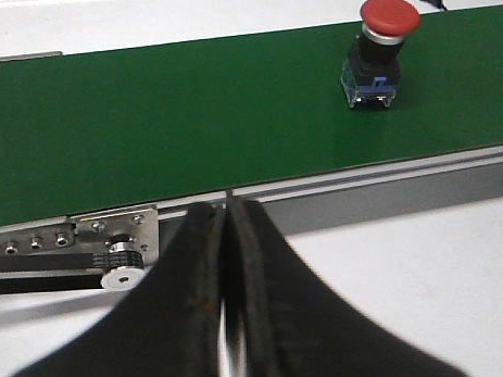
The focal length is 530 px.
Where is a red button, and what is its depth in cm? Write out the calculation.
Location: (388, 15)
Edges: (362, 16), (419, 16)
Size in pixels = 419 - 362 = 57 px
Actual size ≈ 3.5 cm
Distance from the camera = focal length · actual size / size in pixels = 530 · 3.5 / 57 = 32.5 cm
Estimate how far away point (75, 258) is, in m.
0.317
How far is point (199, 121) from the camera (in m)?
0.374
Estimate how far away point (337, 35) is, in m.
0.444
